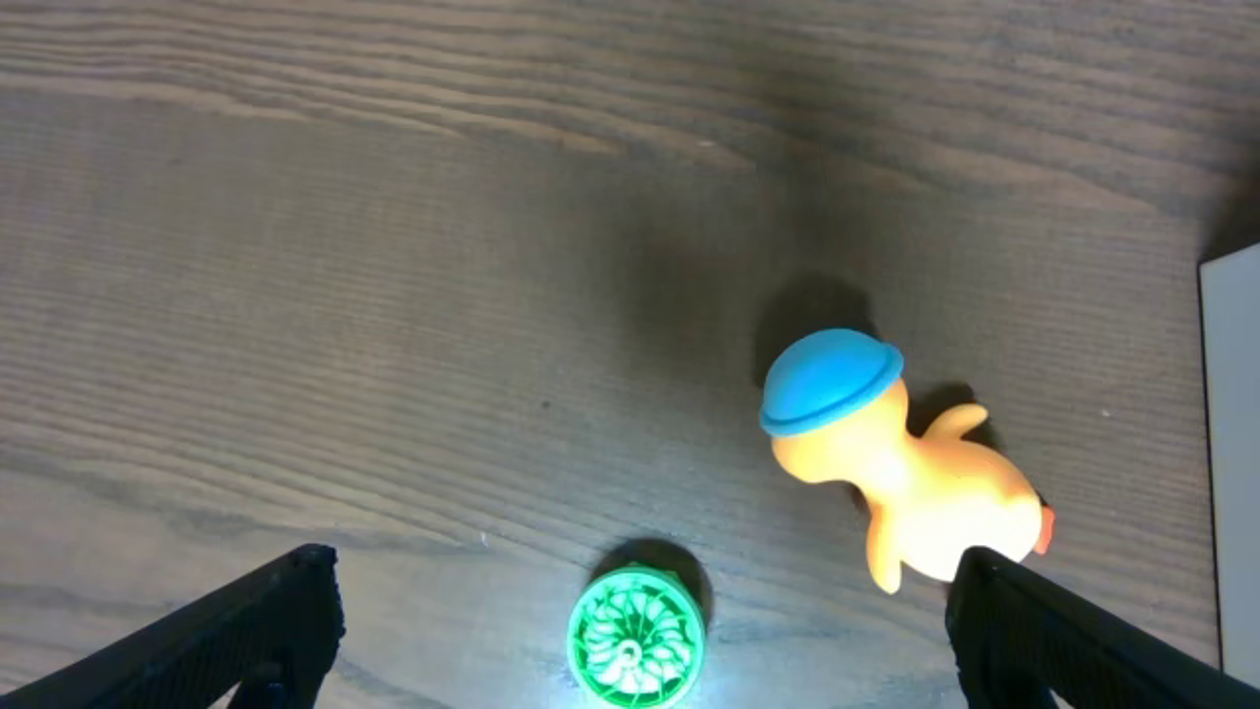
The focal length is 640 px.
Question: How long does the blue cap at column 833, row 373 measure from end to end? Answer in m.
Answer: 0.048 m

